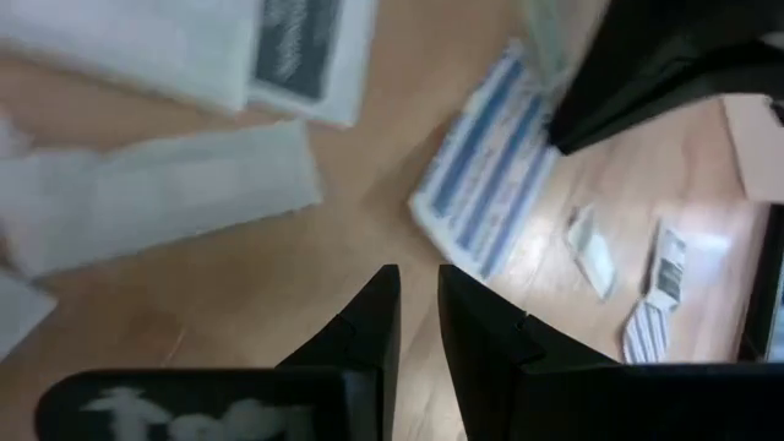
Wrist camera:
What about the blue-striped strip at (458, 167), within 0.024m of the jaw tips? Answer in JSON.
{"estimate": false}
